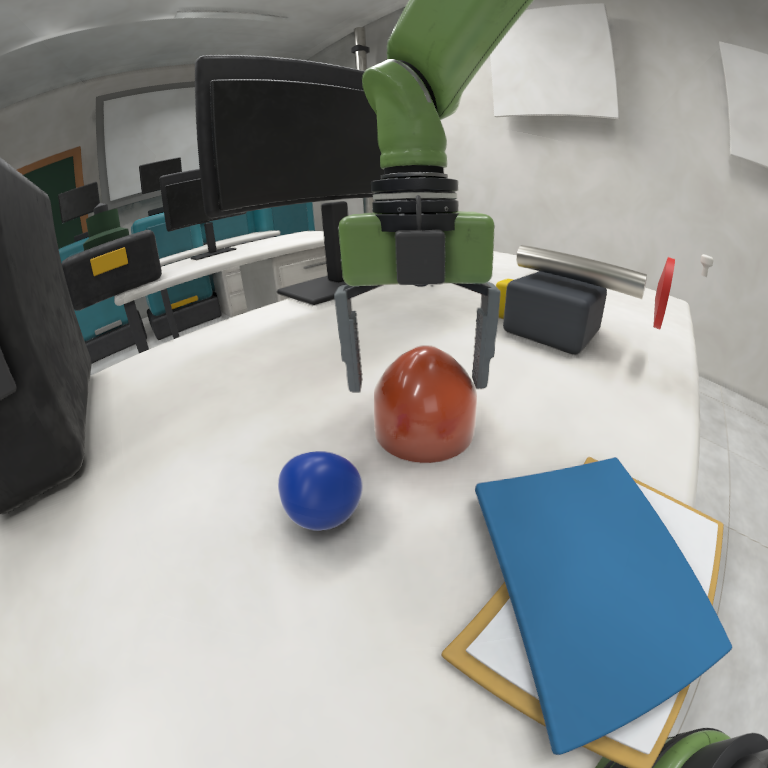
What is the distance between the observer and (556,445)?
0.975ft

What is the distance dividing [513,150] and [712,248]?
5.649 feet

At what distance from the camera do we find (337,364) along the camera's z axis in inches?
18.09

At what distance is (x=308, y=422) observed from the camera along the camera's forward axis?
0.350 m

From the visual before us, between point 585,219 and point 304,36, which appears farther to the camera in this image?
point 304,36

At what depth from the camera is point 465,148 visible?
244.8 centimetres

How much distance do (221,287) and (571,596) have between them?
135.19 inches

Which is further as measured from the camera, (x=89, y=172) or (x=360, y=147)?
(x=89, y=172)

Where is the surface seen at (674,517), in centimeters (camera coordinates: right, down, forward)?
(23.9, 11.0, 18.9)

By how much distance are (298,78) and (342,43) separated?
4144 millimetres

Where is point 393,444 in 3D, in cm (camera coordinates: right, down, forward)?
(0.8, 5.4, 29.5)

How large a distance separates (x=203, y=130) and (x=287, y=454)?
0.603 metres

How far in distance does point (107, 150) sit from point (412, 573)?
15.083 feet

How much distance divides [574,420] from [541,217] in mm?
2617

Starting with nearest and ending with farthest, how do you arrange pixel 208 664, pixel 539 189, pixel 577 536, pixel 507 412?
pixel 208 664 < pixel 577 536 < pixel 507 412 < pixel 539 189

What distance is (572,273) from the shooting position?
0.452 meters

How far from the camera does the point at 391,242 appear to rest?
22.0cm

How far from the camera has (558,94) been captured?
1.540 meters

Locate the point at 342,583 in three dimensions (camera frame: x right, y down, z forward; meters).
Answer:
(-0.028, 0.132, 0.196)

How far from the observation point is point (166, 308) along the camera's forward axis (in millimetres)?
2496

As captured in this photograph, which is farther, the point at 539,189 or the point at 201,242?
the point at 201,242

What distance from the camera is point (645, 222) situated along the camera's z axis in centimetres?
168.2

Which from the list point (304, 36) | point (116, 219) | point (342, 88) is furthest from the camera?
point (304, 36)
